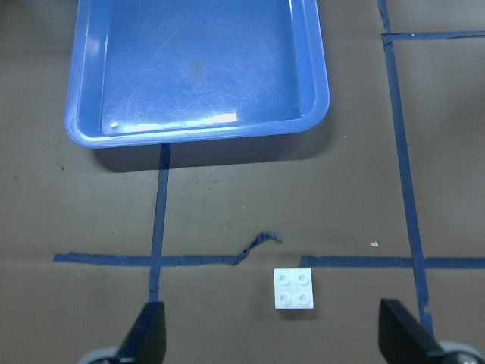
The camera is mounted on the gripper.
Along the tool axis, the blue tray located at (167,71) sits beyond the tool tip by 25.4cm.
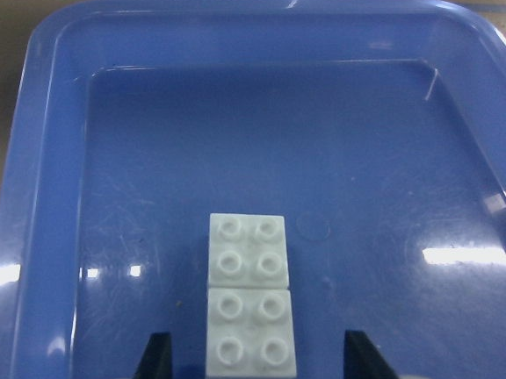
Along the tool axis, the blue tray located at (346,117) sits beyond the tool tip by 8.8cm.
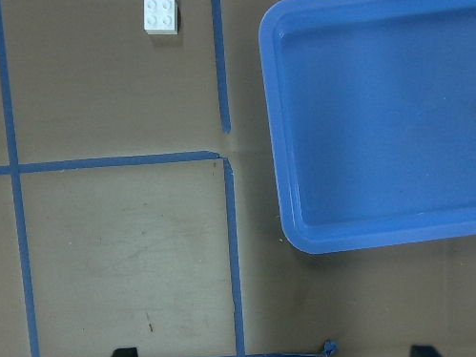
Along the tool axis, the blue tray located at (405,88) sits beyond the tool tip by 34.4cm.
